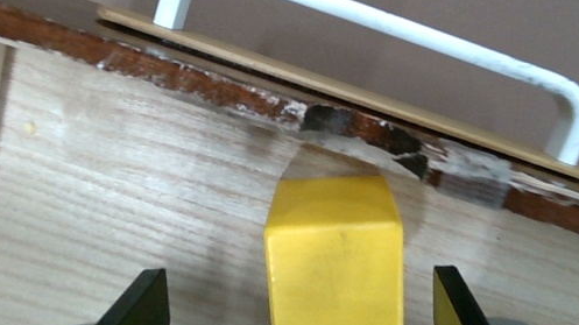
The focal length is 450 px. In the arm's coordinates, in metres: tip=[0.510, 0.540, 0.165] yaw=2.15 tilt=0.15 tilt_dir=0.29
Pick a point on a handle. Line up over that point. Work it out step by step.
Handle: at (387, 28)
Going straight down, the gripper lands at: (301, 275)
Error right in the picture ≈ 0.031 m
Error up in the picture ≈ 0.087 m
Picture right, in the arm's axes = (cos(yaw), sin(yaw)) = (cos(2.15), sin(2.15)) = (-0.547, 0.837)
Picture up, in the arm's axes = (-sin(yaw), cos(yaw)) = (-0.837, -0.547)
Move = error right · picture right + error up · picture up = 0.031 · (-0.547, 0.837) + 0.087 · (-0.837, -0.547) = (-0.090, -0.022) m
Goal = tip + move = (0.510, 0.540) + (-0.090, -0.022) = (0.420, 0.518) m
Distance to move = √((-0.090)² + (-0.022)²) = 0.093 m
Lined up before moving (within 0.02 m)? 0.093 ≥ 0.02, so no
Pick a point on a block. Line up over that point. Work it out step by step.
Block: at (334, 260)
Going straight down, the gripper lands at: (301, 275)
Error right in the picture ≈ 0.012 m
Error up in the picture ≈ 0.010 m
Picture right, in the arm's axes = (cos(yaw), sin(yaw)) = (cos(2.15), sin(2.15)) = (-0.547, 0.837)
Picture up, in the arm's axes = (-sin(yaw), cos(yaw)) = (-0.837, -0.547)
Move = error right · picture right + error up · picture up = 0.012 · (-0.547, 0.837) + 0.010 · (-0.837, -0.547) = (-0.015, 0.005) m
Goal = tip + move = (0.510, 0.540) + (-0.015, 0.005) = (0.495, 0.545) m
Distance to move = √((-0.015)² + 0.005²) = 0.016 m
Lined up before moving (within 0.02 m)? 0.016 < 0.02, so yes
